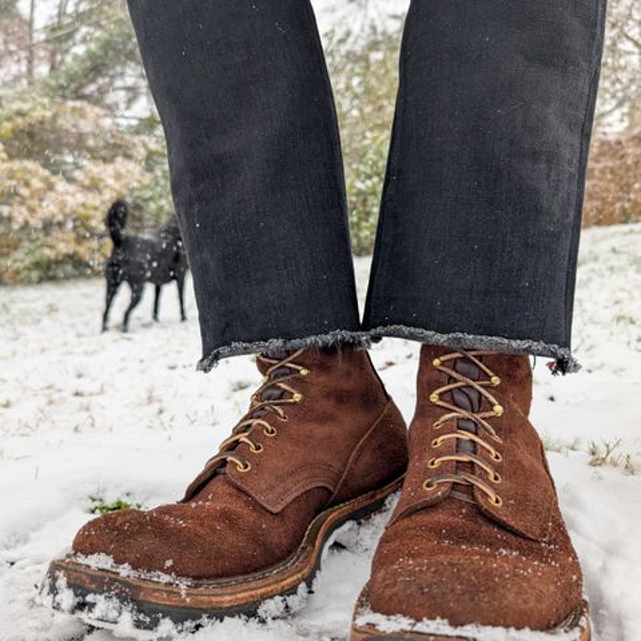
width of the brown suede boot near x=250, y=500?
121 mm.
